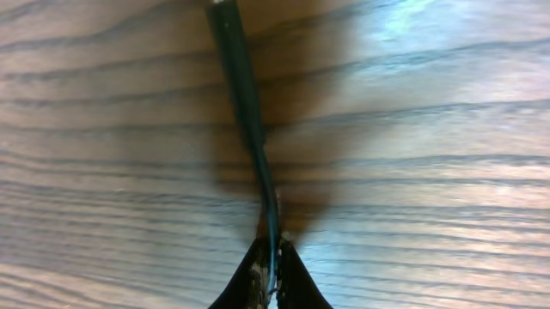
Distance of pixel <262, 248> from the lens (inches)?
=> approximately 3.3 in
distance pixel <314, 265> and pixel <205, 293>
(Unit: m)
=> approximately 0.046 m
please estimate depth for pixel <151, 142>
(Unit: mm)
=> approximately 83 mm
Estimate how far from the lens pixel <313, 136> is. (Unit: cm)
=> approximately 7.8 cm
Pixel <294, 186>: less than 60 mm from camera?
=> no
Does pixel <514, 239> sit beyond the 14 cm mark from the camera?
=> no
